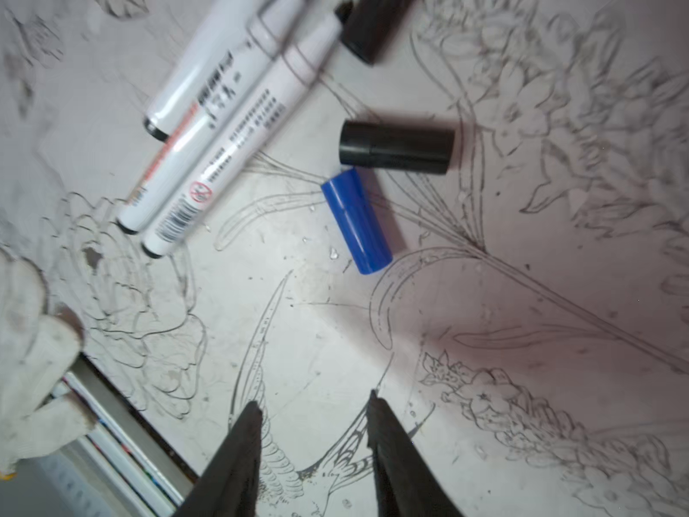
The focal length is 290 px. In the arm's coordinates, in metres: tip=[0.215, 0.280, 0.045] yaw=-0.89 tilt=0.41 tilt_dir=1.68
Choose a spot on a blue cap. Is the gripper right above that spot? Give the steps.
Blue cap: pixel (354, 214)
Spot straight below the gripper: (339, 352)
Gap right in the image ≈ 0.008 m
Gap up in the image ≈ 0.059 m
Image right, in the arm's axes = (cos(yaw), sin(yaw)) = (cos(-0.89), sin(-0.89)) = (0.629, -0.777)
Image up, in the arm's axes = (-sin(yaw), cos(yaw)) = (0.777, 0.629)
Move = gap right × image right + gap up × image up = 0.008 × (0.629, -0.777) + 0.059 × (0.777, 0.629) = (0.051, 0.031) m
Goal = tip + move = (0.215, 0.280) + (0.051, 0.031) = (0.266, 0.311) m
Distance to move = √(0.051² + 0.031²) = 0.060 m
Lined up (within 0.02 m)? 0.060 ≥ 0.02, so no
